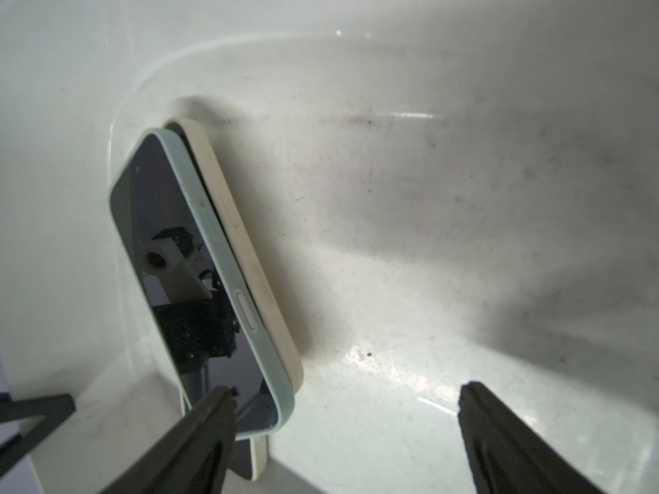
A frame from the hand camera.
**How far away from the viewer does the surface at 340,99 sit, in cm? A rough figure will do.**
Roughly 12cm.

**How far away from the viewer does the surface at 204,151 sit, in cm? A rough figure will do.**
Roughly 14cm.

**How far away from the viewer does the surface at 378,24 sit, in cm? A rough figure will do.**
Roughly 10cm.

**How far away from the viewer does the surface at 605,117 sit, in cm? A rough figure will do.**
Roughly 8cm.

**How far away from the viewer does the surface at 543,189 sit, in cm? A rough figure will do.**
Roughly 9cm.

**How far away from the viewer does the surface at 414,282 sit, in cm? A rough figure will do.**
Roughly 12cm.

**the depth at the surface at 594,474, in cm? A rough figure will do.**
Roughly 10cm.

